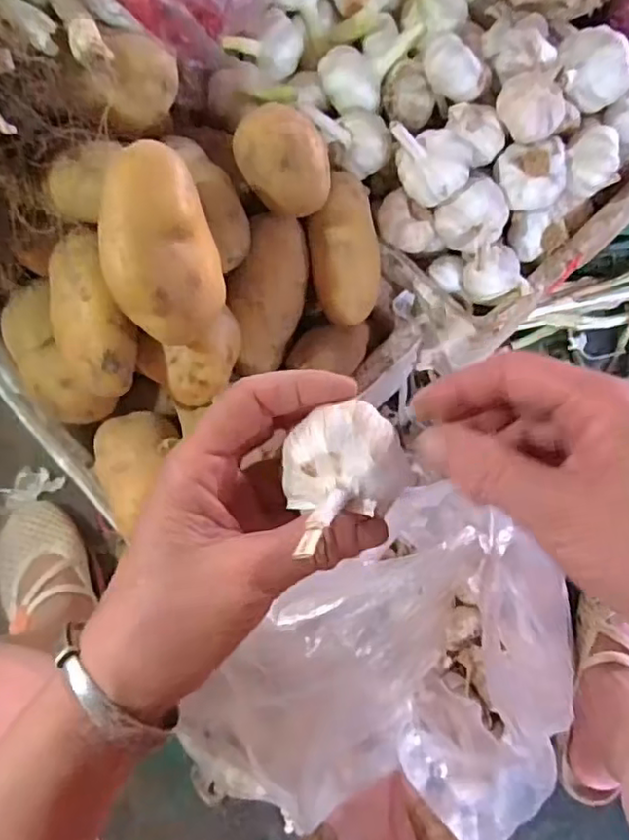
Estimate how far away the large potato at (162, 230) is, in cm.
41.8
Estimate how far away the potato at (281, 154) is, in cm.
46.0
